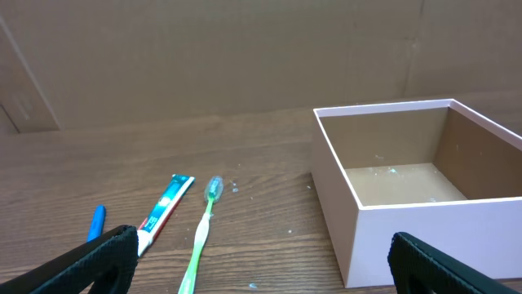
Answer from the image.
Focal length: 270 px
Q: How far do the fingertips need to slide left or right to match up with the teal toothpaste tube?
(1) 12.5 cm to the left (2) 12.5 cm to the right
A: (1)
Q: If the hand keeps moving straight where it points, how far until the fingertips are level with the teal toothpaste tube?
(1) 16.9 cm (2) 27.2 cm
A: (1)
